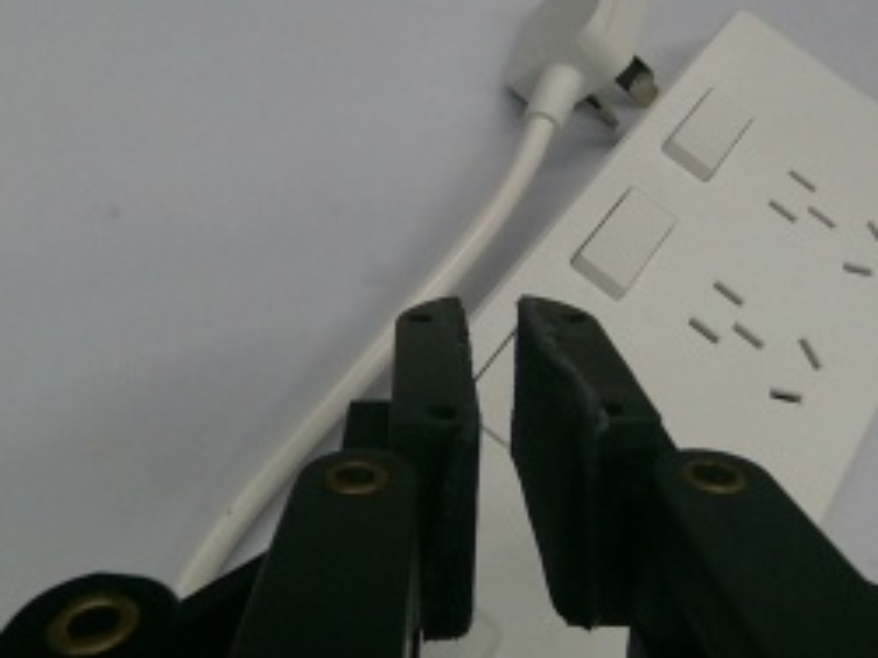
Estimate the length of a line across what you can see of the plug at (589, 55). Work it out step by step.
Physical span ≈ 4.0 cm
Endpoints: (528, 105), (646, 11)
Apparent span = √((646 − 528)² + (105 − 11)²) = 151 px
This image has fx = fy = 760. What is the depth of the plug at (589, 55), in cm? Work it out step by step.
Distance from the camera = focal length × physical span / apparent span = 760 × 4.0 / 151 = 20.1 cm
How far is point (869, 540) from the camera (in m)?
0.19
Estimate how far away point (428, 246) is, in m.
0.20
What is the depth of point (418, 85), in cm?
21.4
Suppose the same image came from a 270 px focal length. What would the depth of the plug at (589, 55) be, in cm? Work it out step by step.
Distance from the camera = focal length × physical span / apparent span = 270 × 4.0 / 151 = 7.2 cm
